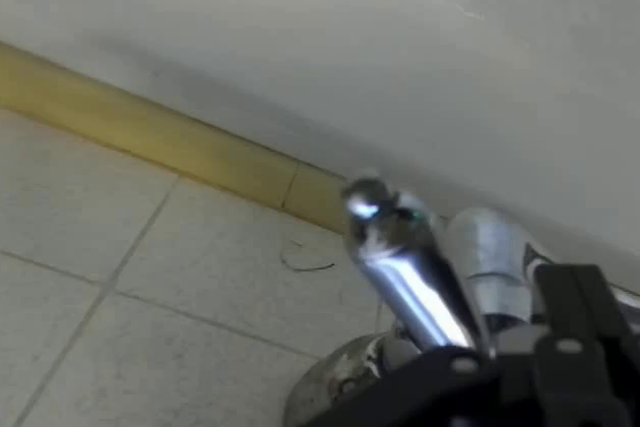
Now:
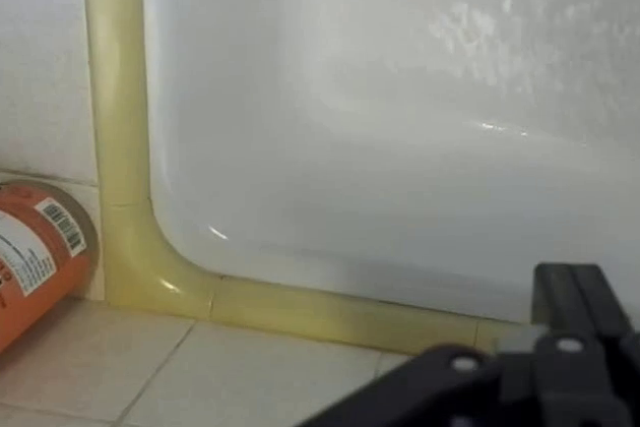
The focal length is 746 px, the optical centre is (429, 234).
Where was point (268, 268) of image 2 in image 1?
[57, 47]
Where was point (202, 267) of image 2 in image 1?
out of view
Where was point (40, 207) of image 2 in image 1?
out of view
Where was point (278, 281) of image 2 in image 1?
[68, 65]
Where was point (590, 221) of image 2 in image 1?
[446, 89]
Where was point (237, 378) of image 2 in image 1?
out of view
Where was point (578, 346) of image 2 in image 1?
on the gripper
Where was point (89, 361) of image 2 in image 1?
out of view
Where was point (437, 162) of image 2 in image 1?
out of view
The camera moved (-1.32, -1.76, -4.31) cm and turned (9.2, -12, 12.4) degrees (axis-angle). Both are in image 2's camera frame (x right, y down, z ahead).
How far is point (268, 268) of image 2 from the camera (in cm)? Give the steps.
Match in image 1: (57, 47)
Lens distortion: small
With the camera's turn undone = (57, 47) rotated by (-9.2, 12, -12.4) degrees = (225, 239)
Shift in x = 225 − 268 = -43 px
Pixels from centre = 225 − 429 = -204 px
Depth = (focal length × move right − pixels from centre × move ahead) ÷ shift = (746 × (-1.32) − (-204) × (-4.31)) ÷ (-43) = (-984.72 − 879.24) ÷ (-43) = -1863.96 ÷ (-43) = 43.3 cm
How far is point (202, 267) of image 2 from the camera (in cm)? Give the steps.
Match in image 1: out of view, so can't triangulate
Depth by eye ≈ 43.5 cm
